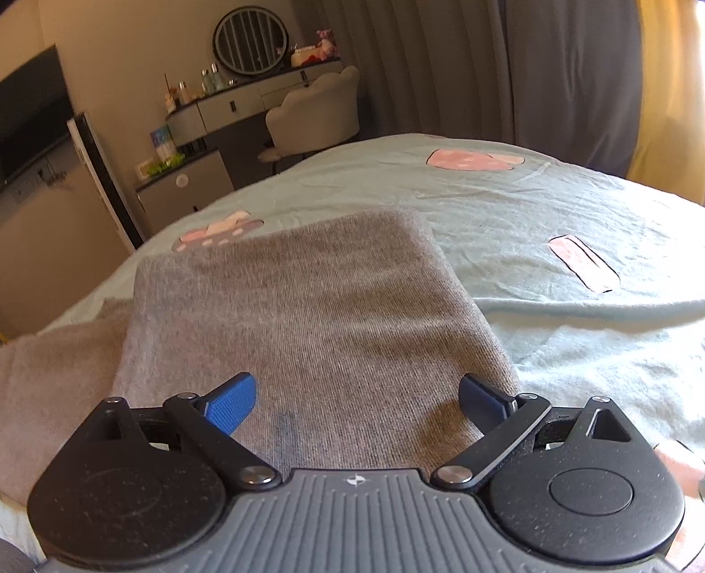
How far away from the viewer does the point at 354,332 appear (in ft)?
0.60

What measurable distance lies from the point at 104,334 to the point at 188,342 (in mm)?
161

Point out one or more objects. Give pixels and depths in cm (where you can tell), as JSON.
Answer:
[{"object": "grey knit pants", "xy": [306, 317], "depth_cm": 19.8}, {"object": "pale green bed sheet", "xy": [554, 209], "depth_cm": 27.4}, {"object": "pale chair", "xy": [315, 115], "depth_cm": 123.5}, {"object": "TV", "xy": [28, 120]}, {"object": "round mirror", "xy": [250, 39]}]

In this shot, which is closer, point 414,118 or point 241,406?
point 241,406

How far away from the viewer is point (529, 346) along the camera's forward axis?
16.4cm

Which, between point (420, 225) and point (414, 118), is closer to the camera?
point (420, 225)

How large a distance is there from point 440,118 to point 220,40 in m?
1.24

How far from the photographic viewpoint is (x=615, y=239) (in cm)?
21.8

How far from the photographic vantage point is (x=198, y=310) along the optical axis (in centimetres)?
20.8

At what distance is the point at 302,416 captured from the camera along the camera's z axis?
152 mm

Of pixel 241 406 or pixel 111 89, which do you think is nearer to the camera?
pixel 241 406

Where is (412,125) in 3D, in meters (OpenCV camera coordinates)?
(0.272, -0.735, 1.383)

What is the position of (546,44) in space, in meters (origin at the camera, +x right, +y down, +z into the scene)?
(0.607, -0.773, 0.718)

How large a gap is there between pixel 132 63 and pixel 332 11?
1055mm

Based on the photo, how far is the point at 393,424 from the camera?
13.9 centimetres

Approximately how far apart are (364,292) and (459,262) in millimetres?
87

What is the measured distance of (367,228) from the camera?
0.24 metres

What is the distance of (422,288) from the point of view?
19.2cm
